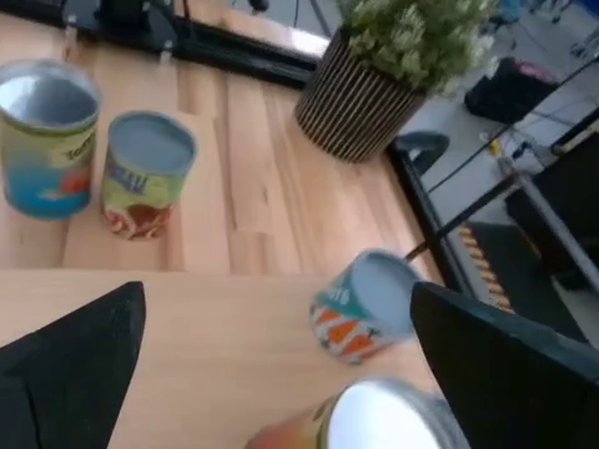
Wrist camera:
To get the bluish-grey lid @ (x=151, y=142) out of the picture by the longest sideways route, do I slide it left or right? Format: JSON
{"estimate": "right"}
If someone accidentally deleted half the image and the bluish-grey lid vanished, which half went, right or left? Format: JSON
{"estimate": "left"}
